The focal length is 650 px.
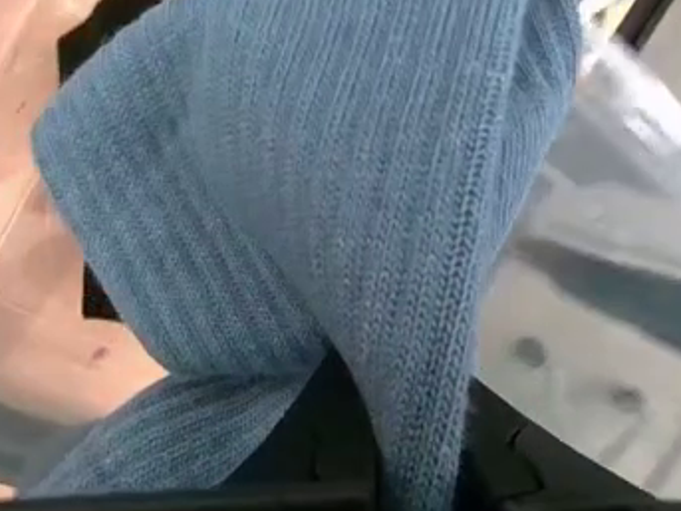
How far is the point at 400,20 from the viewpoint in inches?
3.32

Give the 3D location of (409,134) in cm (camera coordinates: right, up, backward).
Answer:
(0.8, 1.5, -7.8)

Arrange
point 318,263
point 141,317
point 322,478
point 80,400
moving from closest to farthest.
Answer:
point 322,478, point 318,263, point 141,317, point 80,400

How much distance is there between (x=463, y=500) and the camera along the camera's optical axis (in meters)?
0.067

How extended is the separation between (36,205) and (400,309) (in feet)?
0.658

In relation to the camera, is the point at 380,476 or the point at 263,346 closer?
the point at 380,476

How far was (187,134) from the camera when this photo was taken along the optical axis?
99 millimetres

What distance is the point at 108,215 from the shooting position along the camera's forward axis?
4.07 inches

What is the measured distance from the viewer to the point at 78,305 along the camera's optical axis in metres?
0.251

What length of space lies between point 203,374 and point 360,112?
0.165 ft

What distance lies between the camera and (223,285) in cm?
9.9

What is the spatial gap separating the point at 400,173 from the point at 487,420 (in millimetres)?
31

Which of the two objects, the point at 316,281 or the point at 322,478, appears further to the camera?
the point at 316,281

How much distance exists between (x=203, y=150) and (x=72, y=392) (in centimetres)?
20.1

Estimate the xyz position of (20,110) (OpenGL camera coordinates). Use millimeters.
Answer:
(-112, 51, -222)

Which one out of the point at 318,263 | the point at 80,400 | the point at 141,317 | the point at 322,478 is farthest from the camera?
the point at 80,400

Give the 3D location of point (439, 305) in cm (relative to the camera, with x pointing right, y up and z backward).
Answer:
(1.1, -0.5, -7.1)

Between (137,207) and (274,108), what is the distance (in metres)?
0.030

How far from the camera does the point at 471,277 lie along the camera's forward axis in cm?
7.2

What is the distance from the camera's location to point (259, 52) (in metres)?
0.091

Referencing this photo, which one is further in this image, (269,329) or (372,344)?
(269,329)

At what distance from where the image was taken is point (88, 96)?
10.2 cm
